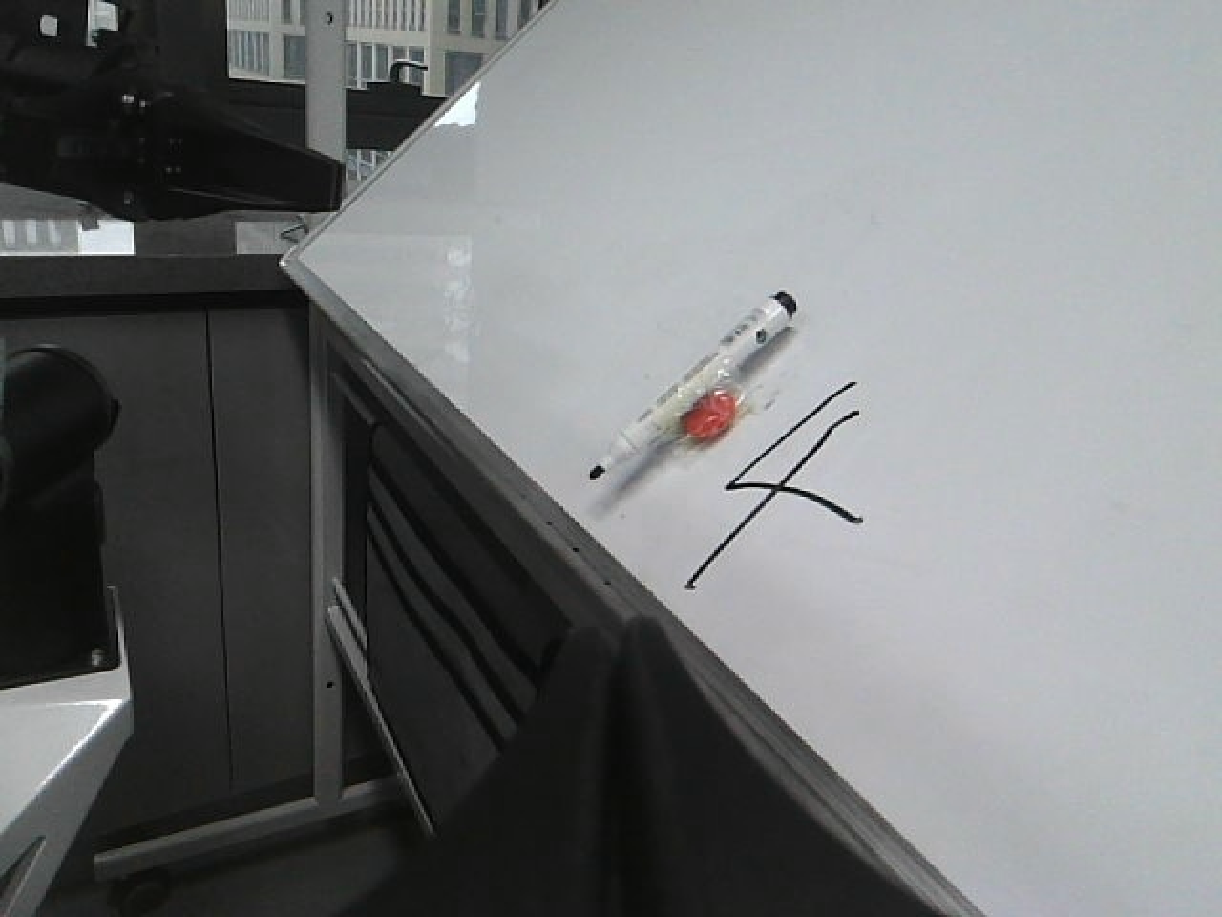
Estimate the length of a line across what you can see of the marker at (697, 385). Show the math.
Real size ≈ 12.8 cm
Edges: (601, 475), (791, 298)
Size in the image = √((791 − 601)² + (475 − 298)²) = 260 px
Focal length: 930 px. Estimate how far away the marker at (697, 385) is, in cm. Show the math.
Distance = focal length × real size / size in the image = 930 × 12.8 / 260 = 45.8 cm
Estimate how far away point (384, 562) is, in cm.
83.9
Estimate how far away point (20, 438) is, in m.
0.427
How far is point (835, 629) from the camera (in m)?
0.348
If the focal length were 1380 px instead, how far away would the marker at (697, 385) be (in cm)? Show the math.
Distance = focal length × real size / size in the image = 1380 × 12.8 / 260 = 67.9 cm
